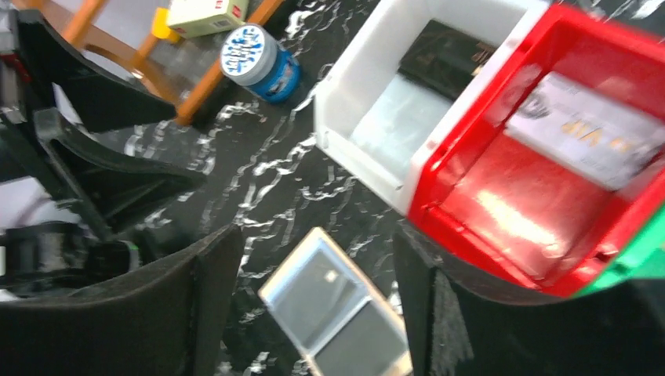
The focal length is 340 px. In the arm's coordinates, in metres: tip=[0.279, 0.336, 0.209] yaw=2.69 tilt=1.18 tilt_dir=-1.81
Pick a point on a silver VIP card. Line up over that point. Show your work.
Silver VIP card: at (599, 136)
Spot straight below the gripper: (412, 256)
Offset right in the image ≈ 0.153 m
Offset up in the image ≈ 0.083 m
Image right, in the arm's axes = (cos(yaw), sin(yaw)) = (cos(2.69), sin(2.69)) = (-0.900, 0.436)
Image up, in the arm's axes = (-sin(yaw), cos(yaw)) = (-0.436, -0.900)
Move = offset right * image right + offset up * image up = 0.153 * (-0.900, 0.436) + 0.083 * (-0.436, -0.900) = (-0.174, -0.008) m
New position = tip + move = (0.279, 0.336) + (-0.174, -0.008) = (0.105, 0.328) m
Distance to move = sqrt((-0.174)^2 + (-0.008)^2) = 0.174 m
Lined up before moving (within 0.02 m)? 0.174 >= 0.02, so no
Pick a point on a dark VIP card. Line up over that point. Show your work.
Dark VIP card: at (446, 56)
Spot straight below the gripper: (412, 256)
Offset right in the image ≈ 0.049 m
Offset up in the image ≈ 0.183 m
Image right, in the arm's axes = (cos(yaw), sin(yaw)) = (cos(2.69), sin(2.69)) = (-0.900, 0.436)
Image up, in the arm's axes = (-sin(yaw), cos(yaw)) = (-0.436, -0.900)
Move = offset right * image right + offset up * image up = 0.049 * (-0.900, 0.436) + 0.183 * (-0.436, -0.900) = (-0.124, -0.143) m
New position = tip + move = (0.279, 0.336) + (-0.124, -0.143) = (0.155, 0.193) m
Distance to move = sqrt((-0.124)^2 + (-0.143)^2) = 0.189 m
Lined up before moving (within 0.02 m)? 0.189 >= 0.02, so no
